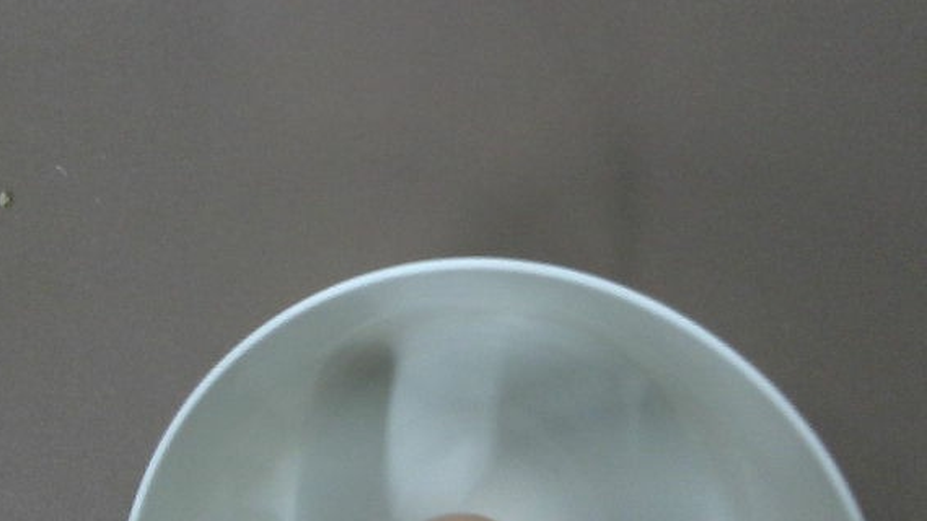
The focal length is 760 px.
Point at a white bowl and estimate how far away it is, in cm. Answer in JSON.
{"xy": [530, 396], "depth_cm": 16.0}
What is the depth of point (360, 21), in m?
0.17
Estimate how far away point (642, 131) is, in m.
0.16
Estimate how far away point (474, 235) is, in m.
0.17
